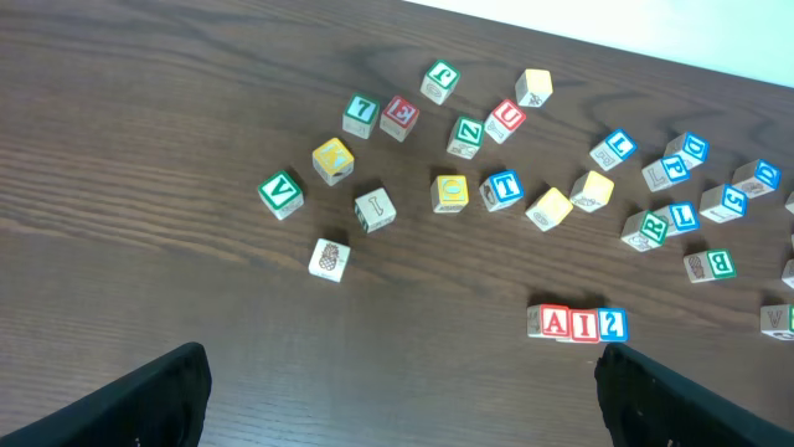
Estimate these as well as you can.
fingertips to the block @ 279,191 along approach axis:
11 inches
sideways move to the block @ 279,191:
4 inches left
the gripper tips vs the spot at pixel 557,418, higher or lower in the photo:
Higher
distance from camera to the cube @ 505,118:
17 inches
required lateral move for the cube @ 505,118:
Right
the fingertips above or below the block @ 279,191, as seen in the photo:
Below
